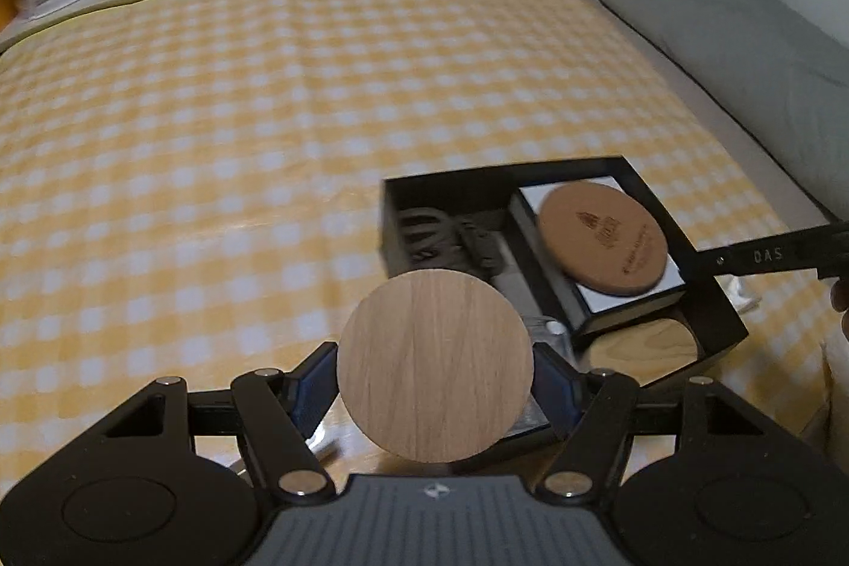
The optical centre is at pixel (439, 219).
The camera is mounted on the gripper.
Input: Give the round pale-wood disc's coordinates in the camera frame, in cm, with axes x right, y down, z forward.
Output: 0.1, 3.6, 12.9
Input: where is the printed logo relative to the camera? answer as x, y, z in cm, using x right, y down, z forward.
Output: 11.4, -1.3, 28.6
